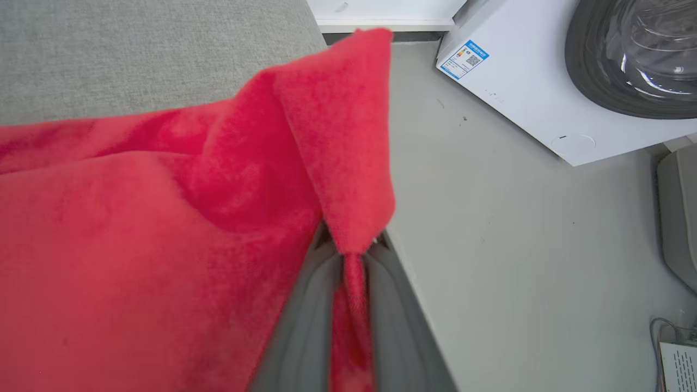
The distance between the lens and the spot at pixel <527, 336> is 21.3 inches.
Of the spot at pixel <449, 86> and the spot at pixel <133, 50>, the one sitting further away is the spot at pixel <449, 86>.
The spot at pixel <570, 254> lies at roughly 26.0 inches from the camera.
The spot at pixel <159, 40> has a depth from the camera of 6.3 inches.
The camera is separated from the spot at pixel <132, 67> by 5.8 inches.
